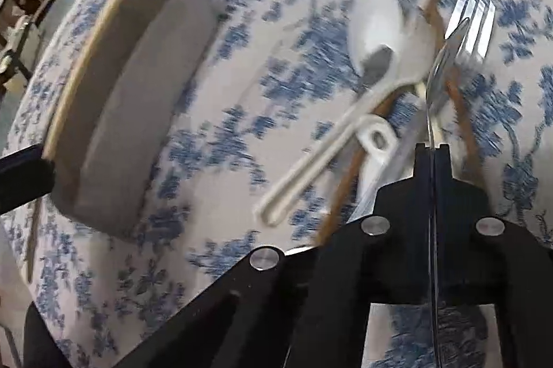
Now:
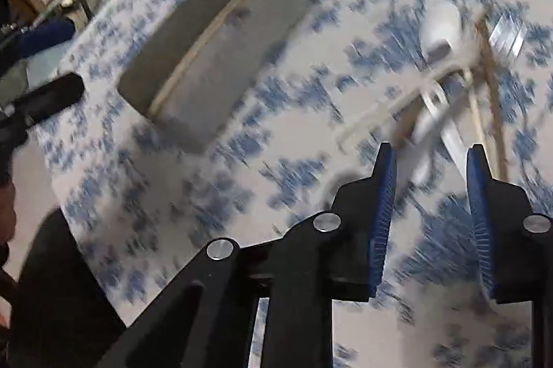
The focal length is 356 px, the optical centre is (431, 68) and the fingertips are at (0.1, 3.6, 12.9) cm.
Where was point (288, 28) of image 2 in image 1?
[197, 60]
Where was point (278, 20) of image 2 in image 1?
[180, 53]
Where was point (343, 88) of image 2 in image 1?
[262, 133]
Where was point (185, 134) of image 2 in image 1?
[101, 221]
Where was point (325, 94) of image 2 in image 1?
[242, 144]
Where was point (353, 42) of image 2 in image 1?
[268, 66]
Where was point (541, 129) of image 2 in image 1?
[539, 155]
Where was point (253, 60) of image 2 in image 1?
[162, 109]
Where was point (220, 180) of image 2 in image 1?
[152, 270]
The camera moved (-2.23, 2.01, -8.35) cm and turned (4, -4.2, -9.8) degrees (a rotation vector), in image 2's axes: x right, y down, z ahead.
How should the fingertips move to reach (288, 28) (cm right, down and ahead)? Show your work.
Same point in image 1: (197, 60)
Lens distortion: too large to triangulate
Estimated depth ≈ 32.2 cm
Right of the camera ≈ -13.8 cm
Down from the camera ≈ -3.9 cm
Offset = (right, down, depth) - fingertips = (-13.8, -3.9, 32.2) - (0.1, 3.6, 12.9) = (-13.9, -7.5, 19.3) cm
Between the fingers? no
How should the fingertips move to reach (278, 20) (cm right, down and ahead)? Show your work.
Same point in image 1: (180, 53)
Lens distortion: too large to triangulate
Estimated depth ≈ 30.6 cm
Right of the camera ≈ -14.2 cm
Down from the camera ≈ -4.5 cm
Offset = (right, down, depth) - fingertips = (-14.2, -4.5, 30.6) - (0.1, 3.6, 12.9) = (-14.3, -8.1, 17.7) cm
Between the fingers? no
